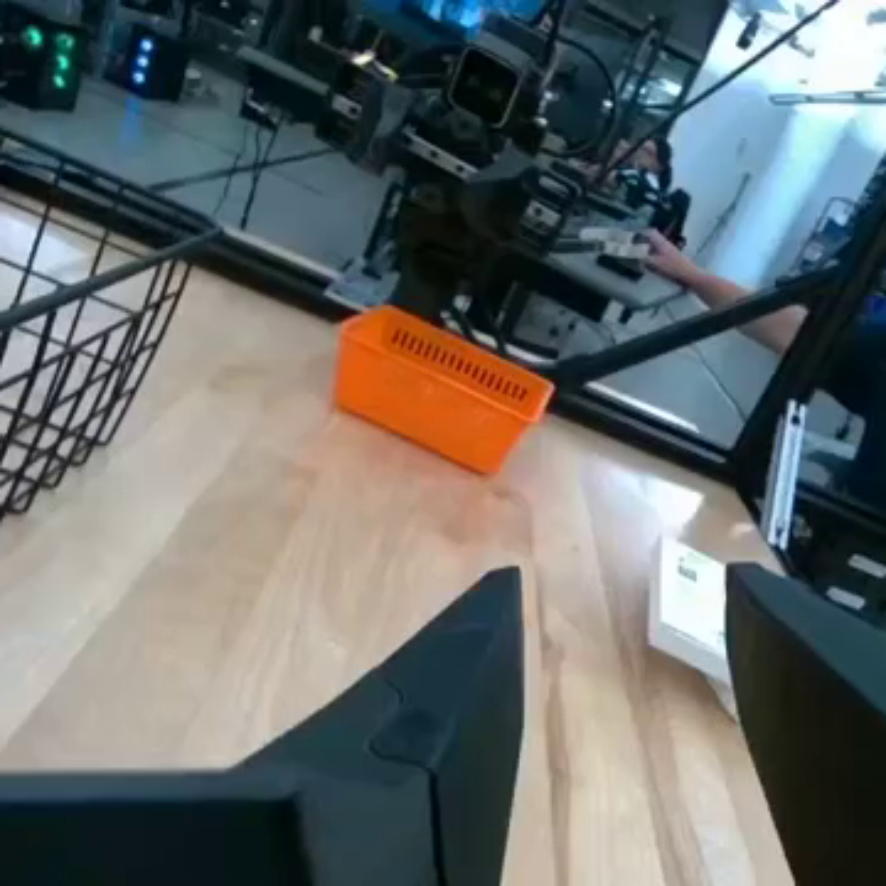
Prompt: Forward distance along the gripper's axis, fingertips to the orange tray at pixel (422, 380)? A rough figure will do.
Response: 43 centimeters

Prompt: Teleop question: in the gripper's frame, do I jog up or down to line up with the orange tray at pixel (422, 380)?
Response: Down

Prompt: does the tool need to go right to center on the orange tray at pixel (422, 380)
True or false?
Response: False

